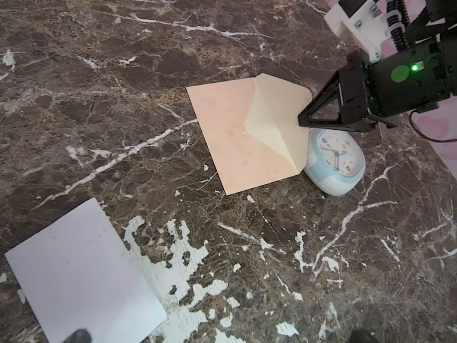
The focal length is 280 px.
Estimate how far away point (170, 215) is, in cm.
30.6
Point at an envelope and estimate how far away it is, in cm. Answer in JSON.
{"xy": [248, 110], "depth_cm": 41.8}
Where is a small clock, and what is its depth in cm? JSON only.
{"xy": [336, 158], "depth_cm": 39.2}
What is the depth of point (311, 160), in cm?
38.4
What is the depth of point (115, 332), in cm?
23.0
